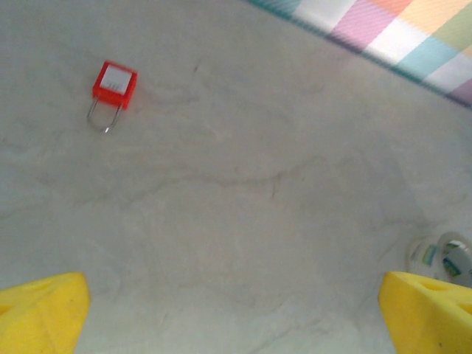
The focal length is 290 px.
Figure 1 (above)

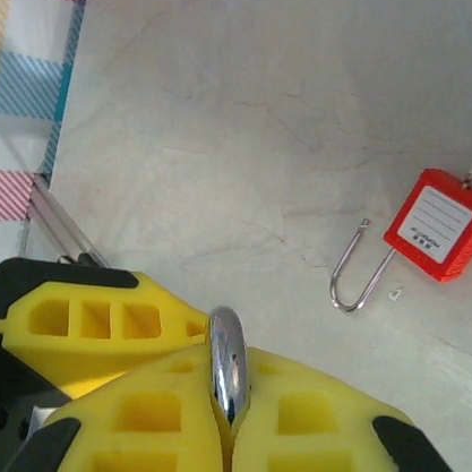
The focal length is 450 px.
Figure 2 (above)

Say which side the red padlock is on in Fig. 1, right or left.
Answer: Left.
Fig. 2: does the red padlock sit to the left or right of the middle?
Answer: Right.
